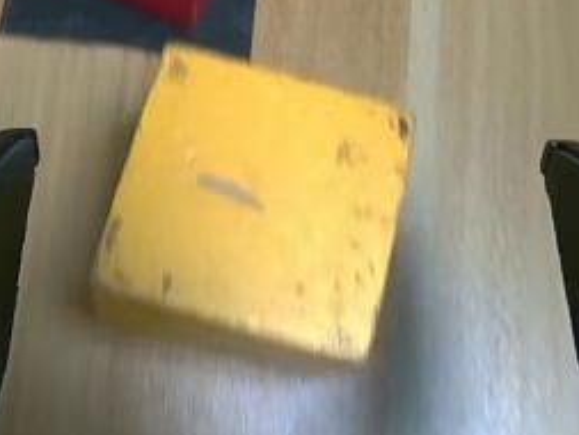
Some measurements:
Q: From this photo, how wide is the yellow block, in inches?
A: 1.5
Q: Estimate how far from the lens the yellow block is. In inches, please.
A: 5.0
